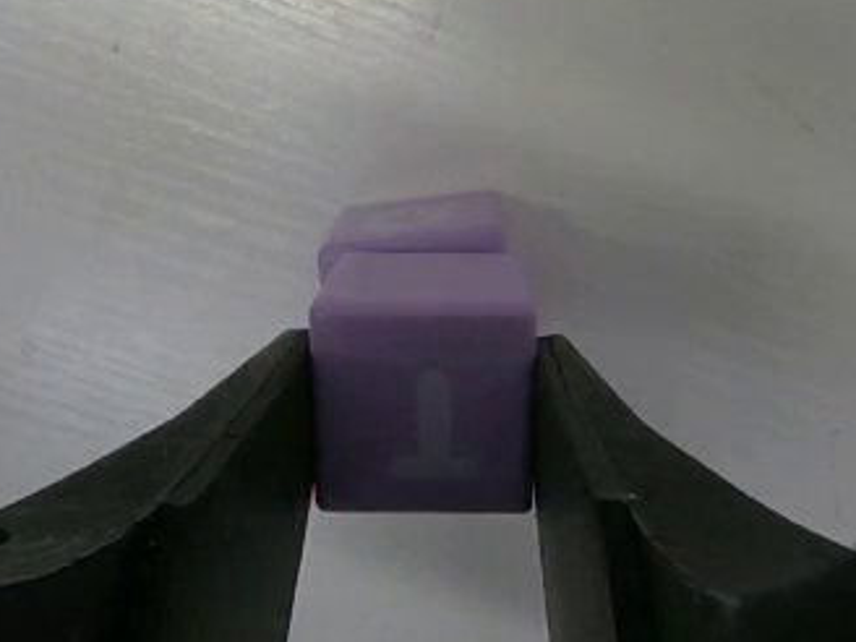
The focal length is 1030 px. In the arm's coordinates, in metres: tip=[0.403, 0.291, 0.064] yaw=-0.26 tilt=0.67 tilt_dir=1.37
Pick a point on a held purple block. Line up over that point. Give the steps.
Held purple block: at (421, 421)
Spot straight below the gripper: (421, 356)
Offset right in the image ≈ 0.001 m
Offset up in the image ≈ -0.004 m
Image right, in the arm's axes = (cos(yaw), sin(yaw)) = (cos(-0.26), sin(-0.26)) = (0.966, -0.257)
Image up, in the arm's axes = (-sin(yaw), cos(yaw)) = (0.257, 0.966)
Move = offset right × image right + offset up × image up = 0.001 × (0.966, -0.257) + (-0.004) × (0.257, 0.966) = (0.000, -0.004) m
Goal = tip + move = (0.403, 0.291) + (0.000, -0.004) = (0.403, 0.287) m
Distance to move = √(0.000² + (-0.004)²) = 0.004 m
Lined up to begin with (within 0.02 m)? 0.004 < 0.02, so yes
